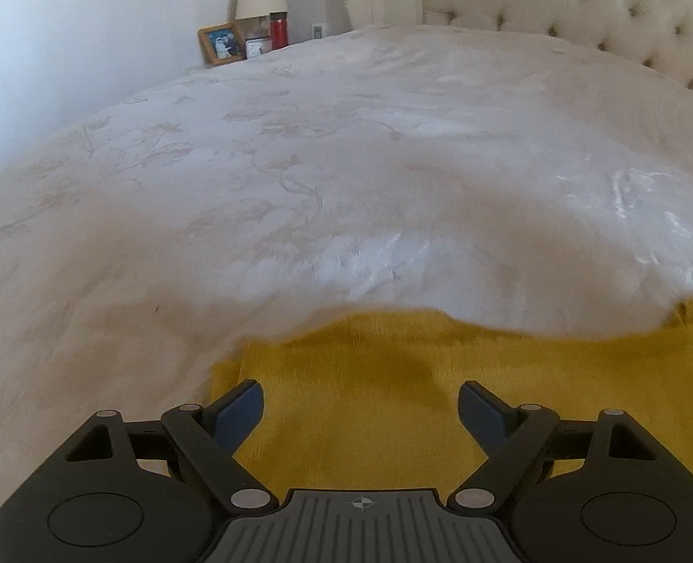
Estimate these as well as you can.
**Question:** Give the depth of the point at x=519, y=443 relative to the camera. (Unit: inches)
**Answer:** Somewhere near 2.9 inches.

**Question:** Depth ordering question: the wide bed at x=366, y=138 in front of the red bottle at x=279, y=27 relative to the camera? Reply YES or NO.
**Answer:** YES

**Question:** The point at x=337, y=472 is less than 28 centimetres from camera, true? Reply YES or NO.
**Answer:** YES

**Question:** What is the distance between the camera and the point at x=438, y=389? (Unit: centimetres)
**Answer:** It's 15.0 centimetres away.

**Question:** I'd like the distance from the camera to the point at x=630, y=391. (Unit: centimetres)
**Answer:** 14.1 centimetres from the camera.

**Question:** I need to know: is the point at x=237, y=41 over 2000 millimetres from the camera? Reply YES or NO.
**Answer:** NO

